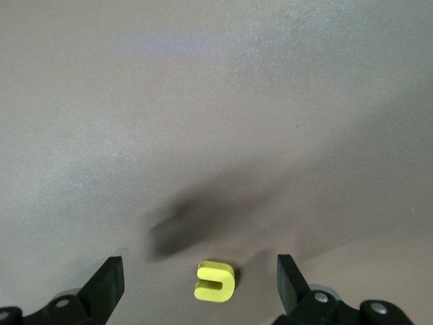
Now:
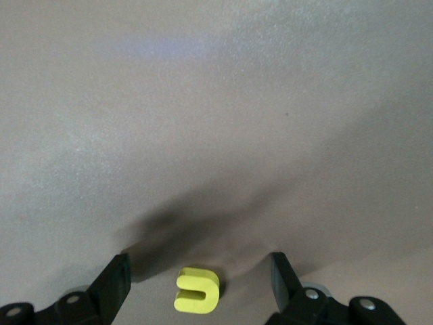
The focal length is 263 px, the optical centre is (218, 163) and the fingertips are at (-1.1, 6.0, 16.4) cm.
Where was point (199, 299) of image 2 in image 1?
[216, 289]
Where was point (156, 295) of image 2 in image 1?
[178, 285]
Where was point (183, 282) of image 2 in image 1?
[202, 274]
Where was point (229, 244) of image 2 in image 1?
[242, 238]
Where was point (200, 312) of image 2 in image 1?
[217, 300]
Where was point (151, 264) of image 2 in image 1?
[173, 256]
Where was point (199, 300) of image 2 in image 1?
[217, 289]
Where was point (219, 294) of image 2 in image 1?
[235, 284]
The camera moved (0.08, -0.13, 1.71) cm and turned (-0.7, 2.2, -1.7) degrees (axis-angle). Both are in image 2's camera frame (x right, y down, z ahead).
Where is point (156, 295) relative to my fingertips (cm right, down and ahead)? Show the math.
In image 1: (178, 285)
Lens distortion: small, but the point shifts too little to triangulate reliably
Depth ≈ 15.4 cm
Right of the camera = (x − centre x) × depth / focal length = (156 − 218) × 15.4 / 263 = -3.6 cm
Down from the camera = (y − centre y) × depth / focal length = (295 − 163) × 15.4 / 263 = 7.7 cm
From the fingertips = (right, down, depth) − fingertips = (-3.6, 7.7, 15.4) − (-1.1, 6.0, 16.4) = (-2.5, 1.7, -1.0) cm
Between the fingers? maybe
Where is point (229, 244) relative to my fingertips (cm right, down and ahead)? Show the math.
In image 1: (242, 238)
Lens distortion: small
Without the rotation = (242, 238) rotated by (0.7, -2.2, 1.7) degrees = (230, 235)
Shift in y = 235 − 244 = -9 px, too small to triangulate
Depth ≈ 14.5 cm
Right of the camera = (x − centre x) × depth / focal length = (229 − 218) × 14.5 / 263 = 0.6 cm
Down from the camera = (y − centre y) × depth / focal length = (244 − 163) × 14.5 / 263 = 4.5 cm
From the fingertips = (right, down, depth) − fingertips = (0.6, 4.5, 14.5) − (-1.1, 6.0, 16.4) = (1.7, -1.5, -1.9) cm
Between the fingers? maybe
